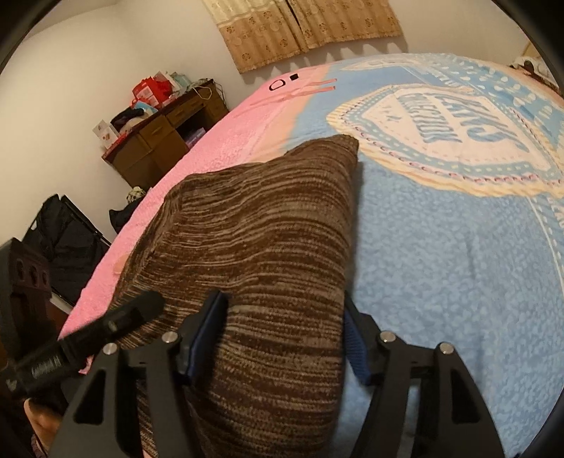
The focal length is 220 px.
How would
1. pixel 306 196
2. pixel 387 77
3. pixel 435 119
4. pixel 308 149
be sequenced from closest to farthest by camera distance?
pixel 306 196 → pixel 308 149 → pixel 435 119 → pixel 387 77

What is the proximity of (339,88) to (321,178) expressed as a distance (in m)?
0.395

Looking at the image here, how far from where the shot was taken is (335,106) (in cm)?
29.1

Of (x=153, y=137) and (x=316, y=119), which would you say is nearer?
(x=316, y=119)

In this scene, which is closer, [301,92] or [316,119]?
[316,119]

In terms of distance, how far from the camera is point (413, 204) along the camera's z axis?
0.419ft

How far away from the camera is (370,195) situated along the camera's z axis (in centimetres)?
15.0

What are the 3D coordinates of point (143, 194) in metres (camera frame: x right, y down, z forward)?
(-1.065, -0.374, 1.481)

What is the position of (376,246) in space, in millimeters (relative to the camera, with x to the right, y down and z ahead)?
(62, 3, 123)

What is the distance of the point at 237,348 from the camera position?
3.17 inches

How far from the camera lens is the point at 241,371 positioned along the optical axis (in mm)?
74

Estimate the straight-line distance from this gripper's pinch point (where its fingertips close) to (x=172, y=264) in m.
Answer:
0.081

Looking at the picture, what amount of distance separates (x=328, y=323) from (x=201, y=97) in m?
2.050

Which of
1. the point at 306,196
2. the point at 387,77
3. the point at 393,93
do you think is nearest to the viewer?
the point at 306,196

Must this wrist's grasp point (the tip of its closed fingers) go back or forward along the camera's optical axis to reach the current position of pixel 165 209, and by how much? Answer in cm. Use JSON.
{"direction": "forward", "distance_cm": 6.1}

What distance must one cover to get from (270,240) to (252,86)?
84.00 inches

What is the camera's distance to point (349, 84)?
0.370 meters

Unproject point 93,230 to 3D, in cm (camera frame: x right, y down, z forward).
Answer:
(-125.0, -7.2, 109.1)

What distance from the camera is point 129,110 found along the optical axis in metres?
1.154

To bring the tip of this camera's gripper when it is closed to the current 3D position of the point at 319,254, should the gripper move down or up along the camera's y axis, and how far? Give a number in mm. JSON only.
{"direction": "up", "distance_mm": 30}

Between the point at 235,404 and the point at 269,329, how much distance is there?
35 millimetres

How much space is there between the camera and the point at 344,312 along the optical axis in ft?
0.304

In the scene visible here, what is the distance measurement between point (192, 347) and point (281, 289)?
0.145 feet

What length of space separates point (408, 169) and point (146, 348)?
20.8cm

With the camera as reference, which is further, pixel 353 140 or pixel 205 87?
pixel 205 87

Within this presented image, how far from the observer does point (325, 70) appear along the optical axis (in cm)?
61.6

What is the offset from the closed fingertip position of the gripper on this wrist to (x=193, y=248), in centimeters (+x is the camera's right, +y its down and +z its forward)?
(-5.9, -3.1, 1.7)
